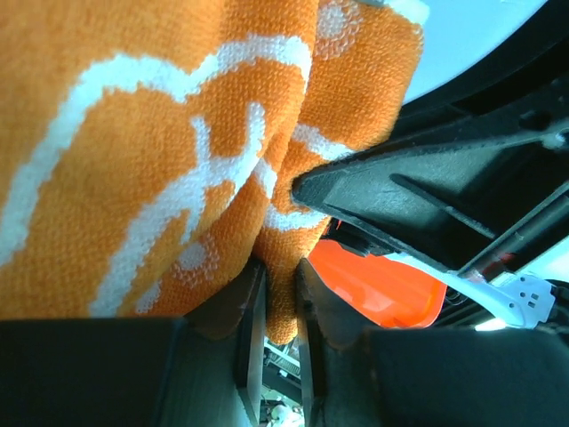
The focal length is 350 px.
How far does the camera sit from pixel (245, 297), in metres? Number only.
0.092

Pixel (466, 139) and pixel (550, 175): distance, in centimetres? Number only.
3.6

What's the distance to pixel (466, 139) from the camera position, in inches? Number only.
4.3

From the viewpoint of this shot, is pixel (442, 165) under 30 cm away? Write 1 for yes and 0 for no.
1

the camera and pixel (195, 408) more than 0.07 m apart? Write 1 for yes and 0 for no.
0

